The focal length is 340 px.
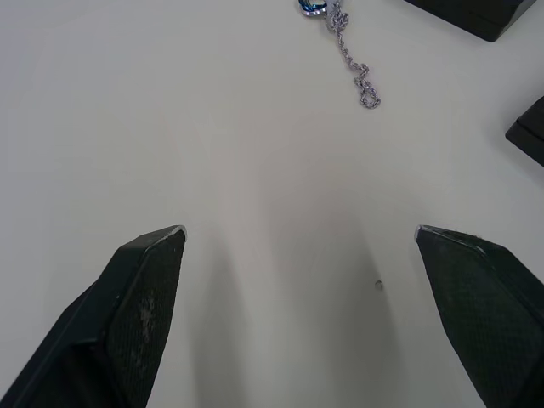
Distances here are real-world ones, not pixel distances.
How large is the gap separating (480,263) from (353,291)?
0.052 m

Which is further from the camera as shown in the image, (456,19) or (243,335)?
(456,19)

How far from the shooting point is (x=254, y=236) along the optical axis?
0.128m

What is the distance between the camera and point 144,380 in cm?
6.8

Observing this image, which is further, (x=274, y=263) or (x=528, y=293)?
(x=274, y=263)

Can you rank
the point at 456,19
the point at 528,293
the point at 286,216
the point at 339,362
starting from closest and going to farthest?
the point at 528,293 → the point at 339,362 → the point at 286,216 → the point at 456,19

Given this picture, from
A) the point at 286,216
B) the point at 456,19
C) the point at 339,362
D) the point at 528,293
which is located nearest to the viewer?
the point at 528,293

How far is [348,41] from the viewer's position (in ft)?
0.541

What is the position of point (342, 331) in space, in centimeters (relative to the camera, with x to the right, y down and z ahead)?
(2.3, 4.3, 11.1)

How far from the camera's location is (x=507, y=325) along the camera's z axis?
2.46 inches

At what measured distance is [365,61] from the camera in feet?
0.520

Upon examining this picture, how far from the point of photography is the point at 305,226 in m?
0.128

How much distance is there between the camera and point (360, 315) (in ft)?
0.369

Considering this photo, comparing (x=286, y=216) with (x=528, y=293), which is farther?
(x=286, y=216)

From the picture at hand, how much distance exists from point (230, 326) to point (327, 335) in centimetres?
3.3

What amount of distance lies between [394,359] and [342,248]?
0.130 ft

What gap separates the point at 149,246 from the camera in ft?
0.250

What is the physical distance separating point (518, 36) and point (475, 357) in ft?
0.509

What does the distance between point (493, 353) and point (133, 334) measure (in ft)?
0.233

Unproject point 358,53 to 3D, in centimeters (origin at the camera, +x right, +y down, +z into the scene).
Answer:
(4.1, -7.3, 16.1)

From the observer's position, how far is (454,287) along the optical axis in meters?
0.080

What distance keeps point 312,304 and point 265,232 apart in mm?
32

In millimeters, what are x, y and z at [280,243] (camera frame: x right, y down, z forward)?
(3, 15, 126)
